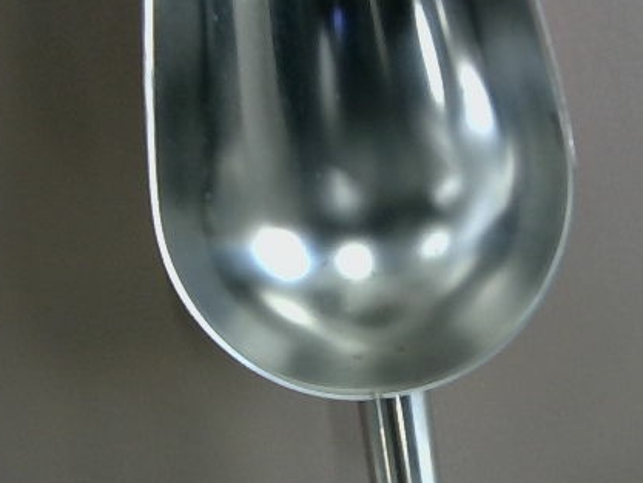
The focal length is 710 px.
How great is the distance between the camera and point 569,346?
22.8 cm

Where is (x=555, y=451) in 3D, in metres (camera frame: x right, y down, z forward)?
(0.079, 0.071, 0.243)

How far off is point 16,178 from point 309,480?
0.132 metres

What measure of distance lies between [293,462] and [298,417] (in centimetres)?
1.7

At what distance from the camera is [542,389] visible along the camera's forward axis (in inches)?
9.16

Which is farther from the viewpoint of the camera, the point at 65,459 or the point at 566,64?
the point at 65,459

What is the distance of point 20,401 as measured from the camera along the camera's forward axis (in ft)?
0.713

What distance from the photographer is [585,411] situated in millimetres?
237

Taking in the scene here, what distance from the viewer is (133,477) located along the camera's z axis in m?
0.231

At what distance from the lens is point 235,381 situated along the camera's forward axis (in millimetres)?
222

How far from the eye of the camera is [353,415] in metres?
0.230

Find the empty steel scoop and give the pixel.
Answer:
(355, 127)

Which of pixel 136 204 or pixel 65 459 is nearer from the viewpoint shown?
pixel 136 204

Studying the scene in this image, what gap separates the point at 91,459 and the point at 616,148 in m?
0.185

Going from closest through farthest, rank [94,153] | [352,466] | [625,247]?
[94,153] < [625,247] < [352,466]

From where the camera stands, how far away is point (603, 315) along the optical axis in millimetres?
224

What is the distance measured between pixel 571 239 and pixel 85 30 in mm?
149

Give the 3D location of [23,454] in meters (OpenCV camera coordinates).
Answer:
(-0.092, 0.066, 0.224)
